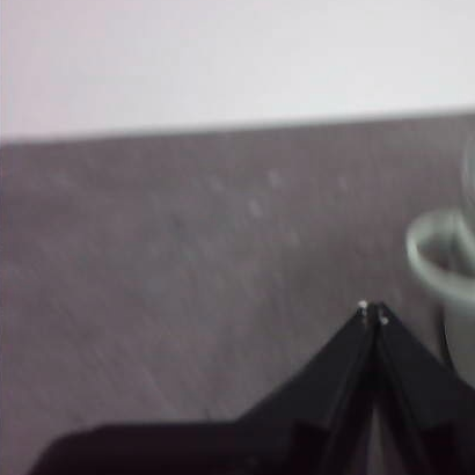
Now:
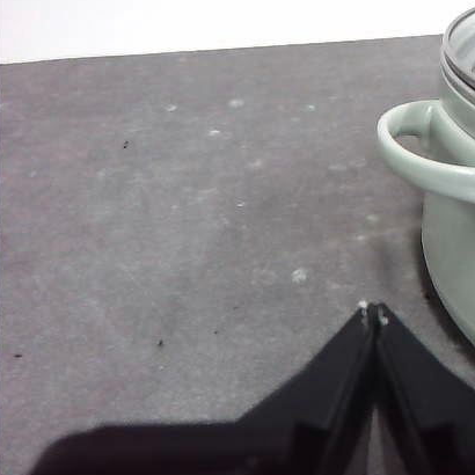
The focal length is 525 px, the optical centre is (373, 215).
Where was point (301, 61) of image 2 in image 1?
[335, 137]
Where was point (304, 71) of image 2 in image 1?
[337, 147]
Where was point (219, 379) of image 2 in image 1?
hidden
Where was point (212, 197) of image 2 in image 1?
[253, 273]
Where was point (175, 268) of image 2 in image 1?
[219, 343]
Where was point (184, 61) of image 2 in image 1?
[228, 136]
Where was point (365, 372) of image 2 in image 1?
on the gripper
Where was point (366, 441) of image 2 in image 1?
on the gripper
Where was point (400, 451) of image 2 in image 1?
on the gripper
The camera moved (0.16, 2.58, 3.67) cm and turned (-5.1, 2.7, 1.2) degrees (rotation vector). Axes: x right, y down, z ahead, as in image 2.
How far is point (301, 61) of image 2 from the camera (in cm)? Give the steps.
Match in image 1: (335, 137)
Lens distortion: small
Corrected for the turn = (335, 137) rotated by (5.1, -2.7, -1.2) degrees = (307, 89)
Disparity in y = 89 - 61 = 28 px
Pixels from centre = 89 - 215 = -126 px
Depth = (focal length · move down - pixels from centre · move ahead) / disparity = (525 · 2.58 - (-126) · 3.67) / 28 = (1354.5 - (-462.42)) / 28 = 1816.92 / 28 = 64.9 cm
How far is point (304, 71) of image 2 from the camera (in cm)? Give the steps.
Match in image 1: (337, 147)
Lens distortion: small
Corrected for the turn = (337, 147) rotated by (5.1, -2.7, -1.2) degrees = (309, 99)
Disparity in y = 99 - 71 = 28 px
Pixels from centre = 99 - 215 = -116 px
Depth = (focal length · move down - pixels from centre · move ahead) / disparity = (525 · 2.58 - (-116) · 3.67) / 28 = (1354.5 - (-425.72)) / 28 = 1780.22 / 28 = 63.6 cm
